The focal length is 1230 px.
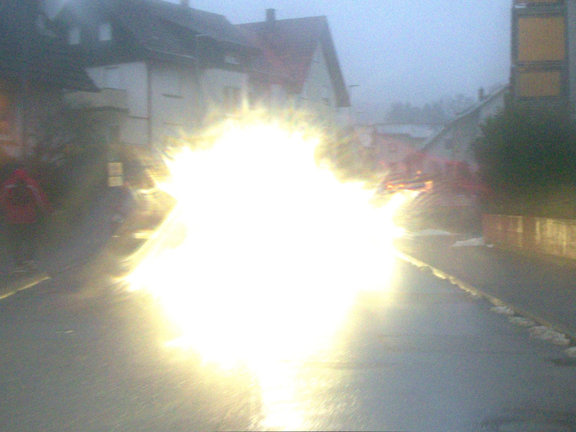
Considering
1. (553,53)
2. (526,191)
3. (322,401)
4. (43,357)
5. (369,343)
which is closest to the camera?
(322,401)

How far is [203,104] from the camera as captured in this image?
65.4 m

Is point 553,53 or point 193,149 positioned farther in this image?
point 193,149

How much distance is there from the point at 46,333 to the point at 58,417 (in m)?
4.68

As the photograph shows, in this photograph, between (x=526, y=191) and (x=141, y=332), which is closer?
(x=141, y=332)

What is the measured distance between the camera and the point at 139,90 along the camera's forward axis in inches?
2479

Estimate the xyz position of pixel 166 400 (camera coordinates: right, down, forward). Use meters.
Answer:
(-0.87, 1.32, 8.90)

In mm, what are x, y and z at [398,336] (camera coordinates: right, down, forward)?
(1134, 1225, 12658)

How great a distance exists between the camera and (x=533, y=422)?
8212 mm

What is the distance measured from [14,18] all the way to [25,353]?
80.4ft

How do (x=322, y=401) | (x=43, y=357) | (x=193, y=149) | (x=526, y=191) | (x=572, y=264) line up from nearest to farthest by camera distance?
1. (x=322, y=401)
2. (x=43, y=357)
3. (x=572, y=264)
4. (x=526, y=191)
5. (x=193, y=149)

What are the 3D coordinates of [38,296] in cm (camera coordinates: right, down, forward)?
(-335, 107, 1661)

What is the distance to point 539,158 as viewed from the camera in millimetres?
24127

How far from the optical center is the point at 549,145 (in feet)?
78.1

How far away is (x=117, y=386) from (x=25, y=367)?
4.00 feet

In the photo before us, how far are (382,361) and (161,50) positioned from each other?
174ft

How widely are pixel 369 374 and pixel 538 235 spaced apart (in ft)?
48.7

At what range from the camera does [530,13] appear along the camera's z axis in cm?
3671

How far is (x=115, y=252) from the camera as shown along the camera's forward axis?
2707 centimetres

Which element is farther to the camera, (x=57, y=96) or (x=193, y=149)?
(x=193, y=149)

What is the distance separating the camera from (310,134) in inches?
2970

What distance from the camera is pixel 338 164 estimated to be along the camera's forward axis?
77663 millimetres

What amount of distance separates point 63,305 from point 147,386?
244 inches
